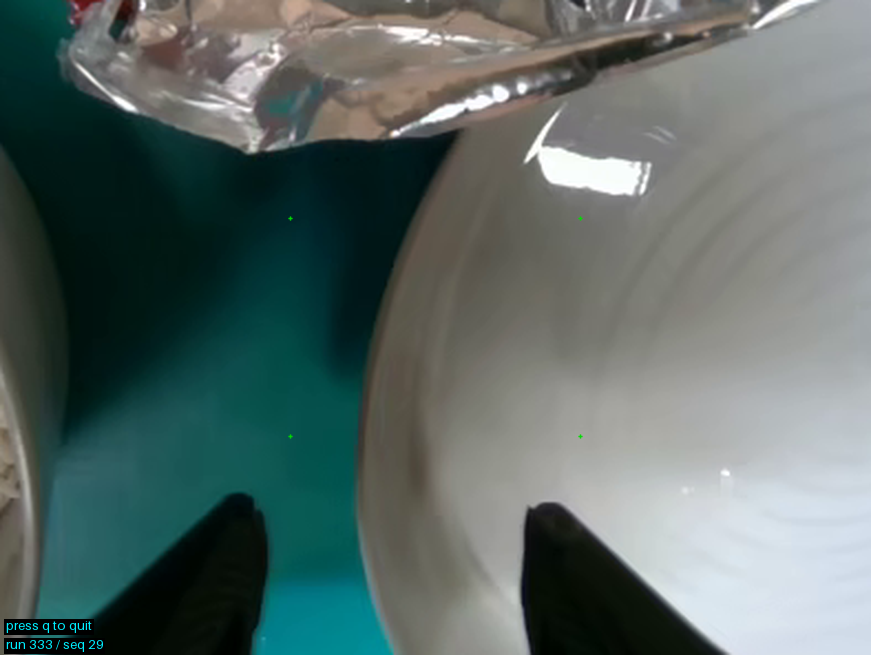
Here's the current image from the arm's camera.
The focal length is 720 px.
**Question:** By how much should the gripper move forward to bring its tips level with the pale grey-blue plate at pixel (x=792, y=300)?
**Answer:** 37 millimeters

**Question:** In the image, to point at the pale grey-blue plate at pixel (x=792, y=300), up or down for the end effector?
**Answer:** up

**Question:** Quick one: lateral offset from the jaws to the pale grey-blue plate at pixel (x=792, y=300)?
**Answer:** 69 millimeters right

